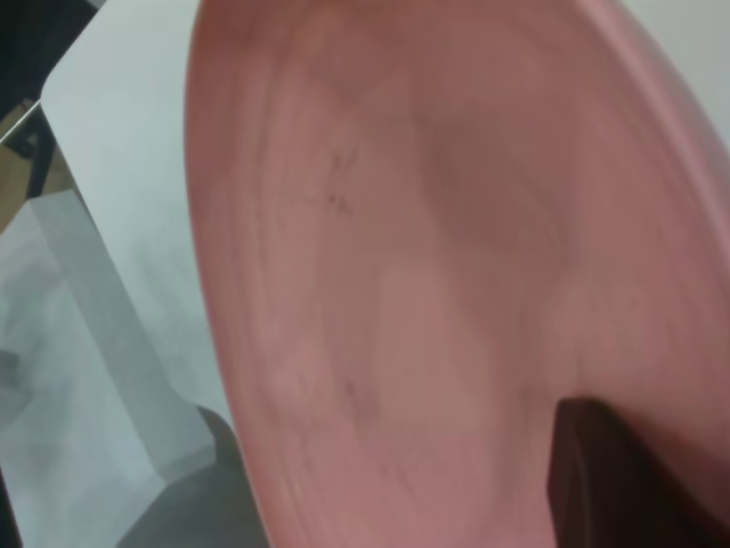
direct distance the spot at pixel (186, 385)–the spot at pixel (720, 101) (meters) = 0.324
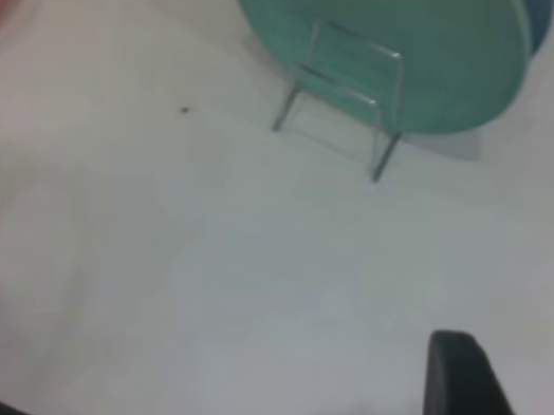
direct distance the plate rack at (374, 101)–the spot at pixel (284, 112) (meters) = 0.070
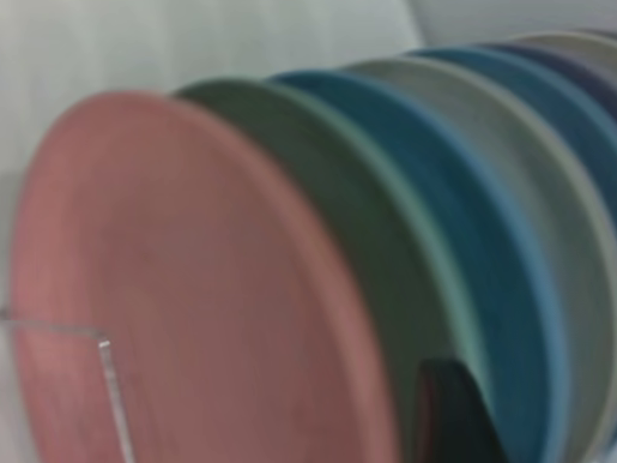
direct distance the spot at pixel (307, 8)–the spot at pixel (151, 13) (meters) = 0.107
